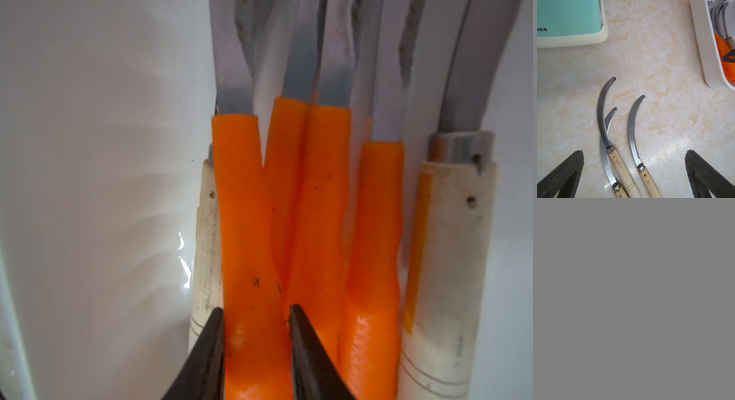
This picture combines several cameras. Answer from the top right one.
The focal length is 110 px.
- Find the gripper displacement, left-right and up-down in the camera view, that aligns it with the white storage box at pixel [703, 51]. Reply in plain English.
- The move is 21.3 centimetres right and 4.6 centimetres up.
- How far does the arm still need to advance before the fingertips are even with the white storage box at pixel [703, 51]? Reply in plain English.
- 29.2 centimetres along the approach axis.
